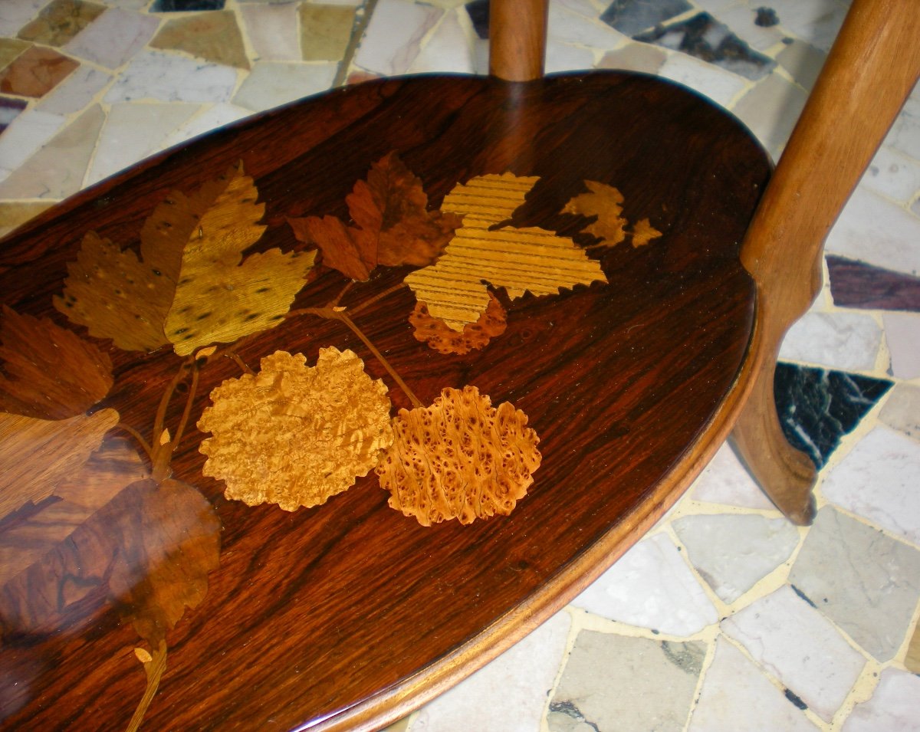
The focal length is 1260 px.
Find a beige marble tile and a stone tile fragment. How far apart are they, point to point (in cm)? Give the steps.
Beige marble tile: pixel (205, 37), depth ≈ 98.3 cm
Stone tile fragment: pixel (797, 648), depth ≈ 66.9 cm
Gap across the image ≈ 55.7 cm
Depth gap = 98.3 - 66.9 = 31.4 cm
Distance = √(gap across the image² + depth gap²) = √(55.7² + 31.4²) = 63.9 cm
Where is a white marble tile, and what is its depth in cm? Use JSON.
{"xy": [650, 590], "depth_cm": 68.4}
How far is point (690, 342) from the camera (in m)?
0.532
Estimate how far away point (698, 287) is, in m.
0.546
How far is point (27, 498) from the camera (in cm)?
50.9
